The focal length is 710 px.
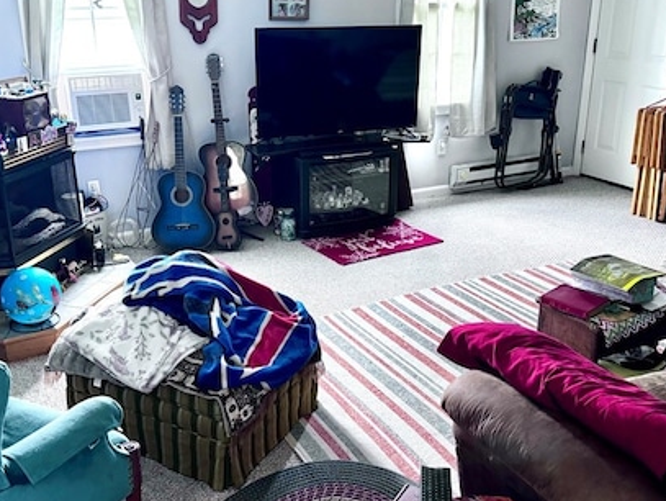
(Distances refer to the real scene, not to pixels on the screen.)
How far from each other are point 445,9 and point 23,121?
315 cm

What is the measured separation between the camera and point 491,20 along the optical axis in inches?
209

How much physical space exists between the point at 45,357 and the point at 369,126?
264cm

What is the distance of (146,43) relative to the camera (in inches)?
168

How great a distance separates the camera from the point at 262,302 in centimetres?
268

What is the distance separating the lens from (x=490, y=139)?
5834 mm

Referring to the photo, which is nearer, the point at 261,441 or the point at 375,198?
the point at 261,441

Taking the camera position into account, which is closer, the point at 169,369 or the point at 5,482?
the point at 5,482

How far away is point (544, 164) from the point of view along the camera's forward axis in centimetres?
603

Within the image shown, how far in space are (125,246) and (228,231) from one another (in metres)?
0.69

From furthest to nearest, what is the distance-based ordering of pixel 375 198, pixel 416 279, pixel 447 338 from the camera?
1. pixel 375 198
2. pixel 416 279
3. pixel 447 338

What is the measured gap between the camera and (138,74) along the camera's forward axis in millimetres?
4403

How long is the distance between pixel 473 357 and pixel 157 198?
3.16m

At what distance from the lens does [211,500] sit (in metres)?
2.35

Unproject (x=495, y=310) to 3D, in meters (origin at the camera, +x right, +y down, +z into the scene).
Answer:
(0.85, 0.31, 3.74)

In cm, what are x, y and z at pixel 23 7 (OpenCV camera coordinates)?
(-173, -136, 389)

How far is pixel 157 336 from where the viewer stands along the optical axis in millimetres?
2318

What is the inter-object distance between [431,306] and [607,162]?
3.08 m

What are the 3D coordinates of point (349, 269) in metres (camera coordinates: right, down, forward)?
(0.10, 0.11, 4.28)

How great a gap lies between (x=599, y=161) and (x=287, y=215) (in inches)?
118

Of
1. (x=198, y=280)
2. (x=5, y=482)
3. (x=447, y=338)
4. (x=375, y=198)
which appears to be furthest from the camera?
(x=375, y=198)

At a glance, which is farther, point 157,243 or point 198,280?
point 157,243

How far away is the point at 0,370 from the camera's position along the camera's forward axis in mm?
1471
